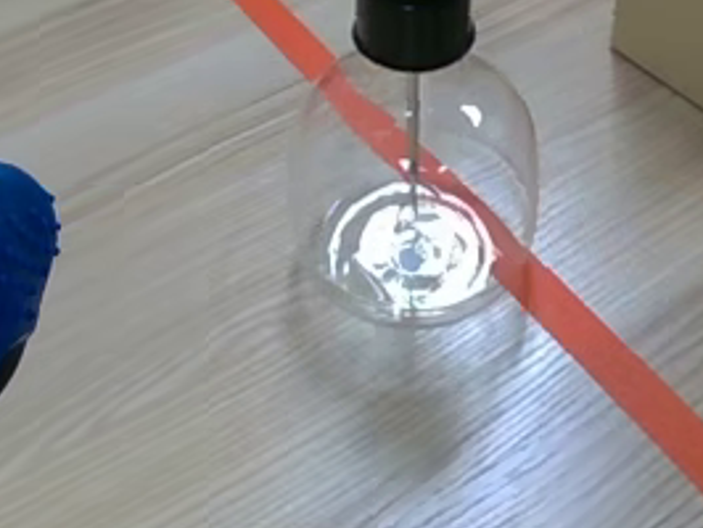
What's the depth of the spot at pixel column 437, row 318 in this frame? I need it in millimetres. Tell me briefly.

392 mm or so.

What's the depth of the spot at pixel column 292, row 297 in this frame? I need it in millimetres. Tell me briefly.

413 mm or so.

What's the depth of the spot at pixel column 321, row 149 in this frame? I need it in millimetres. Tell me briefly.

358 mm or so.

